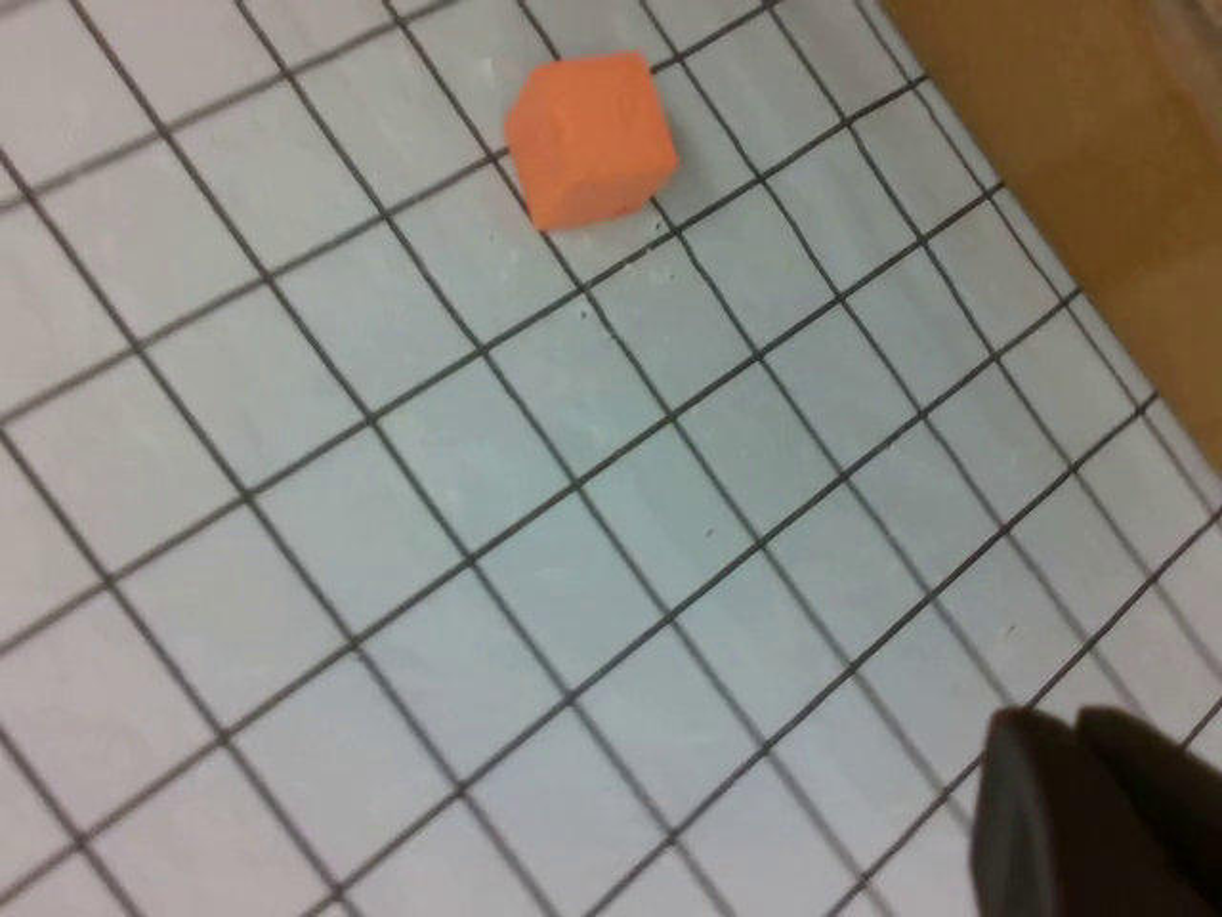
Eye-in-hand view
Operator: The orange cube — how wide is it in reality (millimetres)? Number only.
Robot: 47
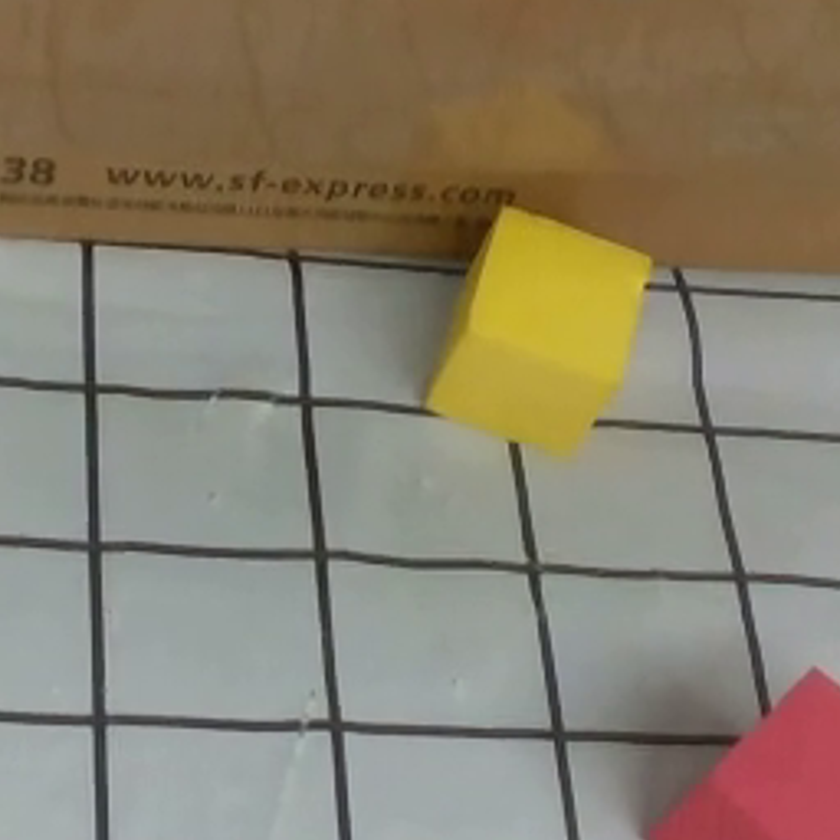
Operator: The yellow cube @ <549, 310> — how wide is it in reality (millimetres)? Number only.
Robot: 36
